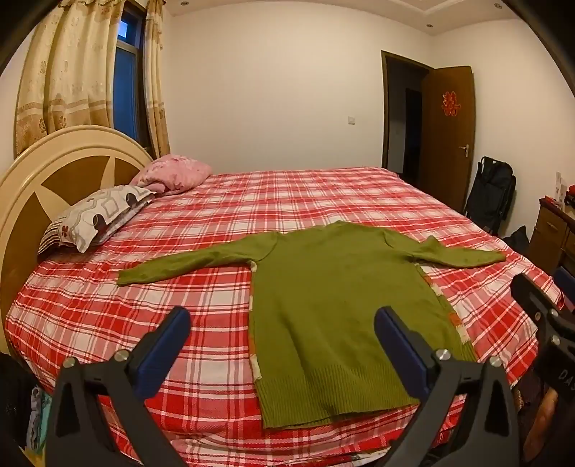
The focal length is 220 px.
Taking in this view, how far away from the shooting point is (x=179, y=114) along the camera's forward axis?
69.01 inches

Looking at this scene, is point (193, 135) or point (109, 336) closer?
point (109, 336)

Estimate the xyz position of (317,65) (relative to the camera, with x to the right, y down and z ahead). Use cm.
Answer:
(39.5, -192.9, 176.5)

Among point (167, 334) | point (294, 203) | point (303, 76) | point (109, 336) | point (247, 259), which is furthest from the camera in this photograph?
point (303, 76)

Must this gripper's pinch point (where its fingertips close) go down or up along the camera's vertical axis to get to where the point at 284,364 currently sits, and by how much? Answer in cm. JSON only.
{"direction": "down", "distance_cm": 14.5}

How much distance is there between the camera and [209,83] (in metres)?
1.689

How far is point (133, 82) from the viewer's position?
1137 mm

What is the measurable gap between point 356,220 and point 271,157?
1739mm

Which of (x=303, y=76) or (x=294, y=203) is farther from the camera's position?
(x=303, y=76)

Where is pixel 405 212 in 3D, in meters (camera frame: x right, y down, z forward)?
(0.512, -0.131, 0.793)

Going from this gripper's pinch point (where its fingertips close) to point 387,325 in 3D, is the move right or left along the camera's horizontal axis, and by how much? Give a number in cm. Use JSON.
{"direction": "right", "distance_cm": 5.3}

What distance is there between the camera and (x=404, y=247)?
54.1 centimetres

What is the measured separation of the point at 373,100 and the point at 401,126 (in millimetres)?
2149

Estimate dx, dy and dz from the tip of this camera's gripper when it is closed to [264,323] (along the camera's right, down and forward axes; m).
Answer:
(-0.027, 0.101, 0.228)

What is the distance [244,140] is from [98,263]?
1925 millimetres

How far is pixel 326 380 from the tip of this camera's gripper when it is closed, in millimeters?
216

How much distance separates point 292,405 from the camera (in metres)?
0.242

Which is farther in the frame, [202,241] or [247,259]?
[202,241]

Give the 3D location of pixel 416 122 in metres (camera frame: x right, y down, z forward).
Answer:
(2.637, -2.366, 3.182)

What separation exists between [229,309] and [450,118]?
3046 mm

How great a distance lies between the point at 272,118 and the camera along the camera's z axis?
2.001 metres

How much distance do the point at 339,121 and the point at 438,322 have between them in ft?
7.803

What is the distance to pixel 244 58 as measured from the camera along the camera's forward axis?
162.9cm

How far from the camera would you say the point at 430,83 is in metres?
1.835

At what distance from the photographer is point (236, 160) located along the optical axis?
2.154 metres

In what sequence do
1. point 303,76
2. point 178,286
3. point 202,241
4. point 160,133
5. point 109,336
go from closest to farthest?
point 109,336, point 178,286, point 202,241, point 160,133, point 303,76

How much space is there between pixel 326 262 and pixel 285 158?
1.965 metres
